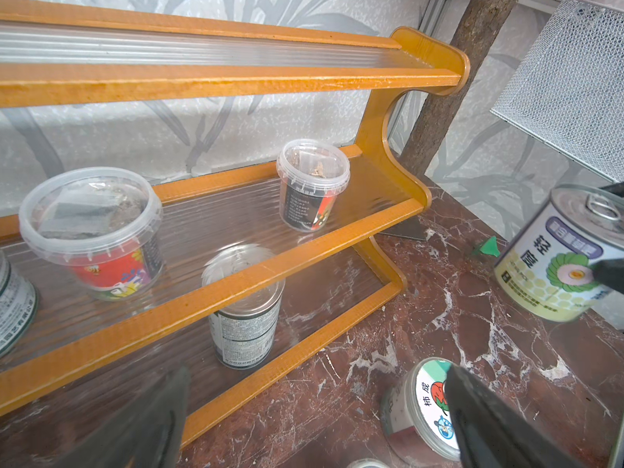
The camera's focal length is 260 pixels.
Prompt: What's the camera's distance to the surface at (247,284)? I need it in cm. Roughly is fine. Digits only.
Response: 22

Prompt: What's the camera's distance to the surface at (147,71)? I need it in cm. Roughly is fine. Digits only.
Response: 12

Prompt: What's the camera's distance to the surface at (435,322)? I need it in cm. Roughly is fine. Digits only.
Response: 42

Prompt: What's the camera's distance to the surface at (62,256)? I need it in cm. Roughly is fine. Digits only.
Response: 14

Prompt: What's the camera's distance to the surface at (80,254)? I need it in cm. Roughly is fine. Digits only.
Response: 15

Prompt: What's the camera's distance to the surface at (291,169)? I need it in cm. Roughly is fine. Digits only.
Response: 23

